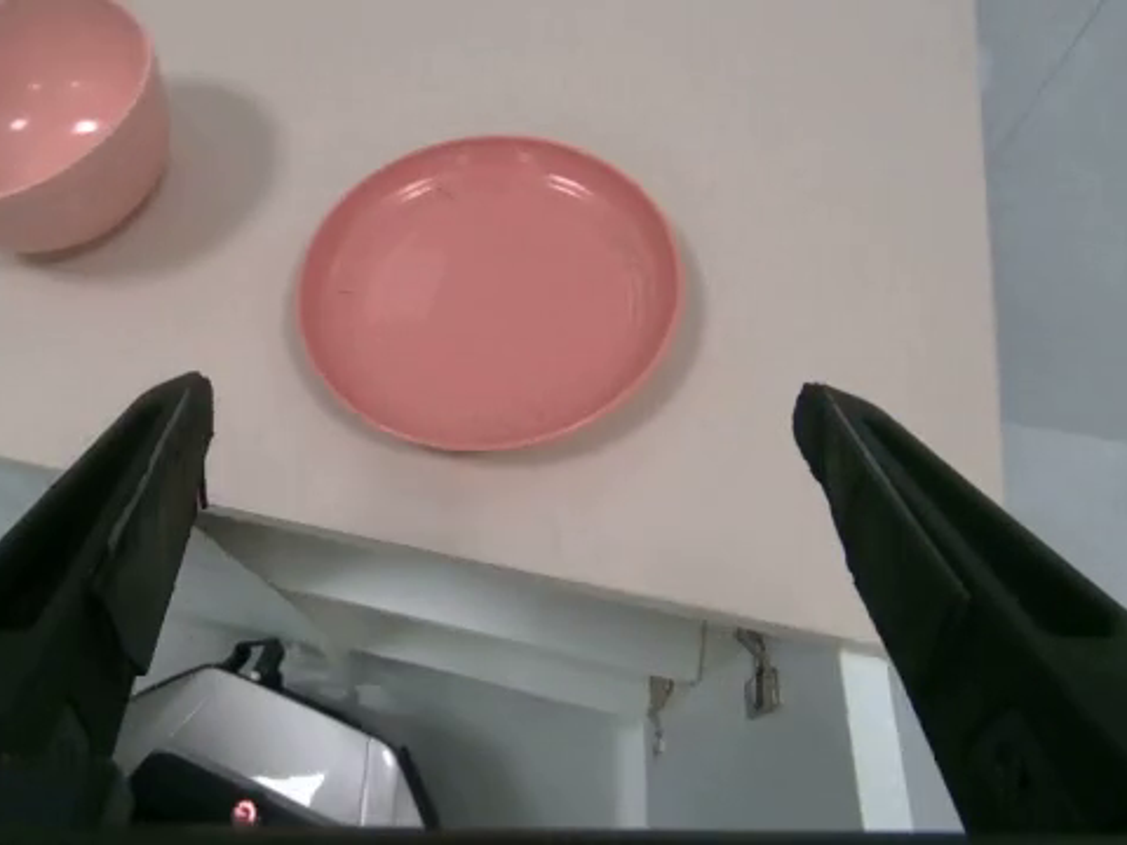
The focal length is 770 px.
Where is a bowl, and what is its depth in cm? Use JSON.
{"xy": [10, 139], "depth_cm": 41.0}
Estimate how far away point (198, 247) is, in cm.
39.6
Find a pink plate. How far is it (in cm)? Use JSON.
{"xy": [489, 285], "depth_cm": 36.5}
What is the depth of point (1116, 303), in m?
0.82
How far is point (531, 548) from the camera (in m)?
0.30
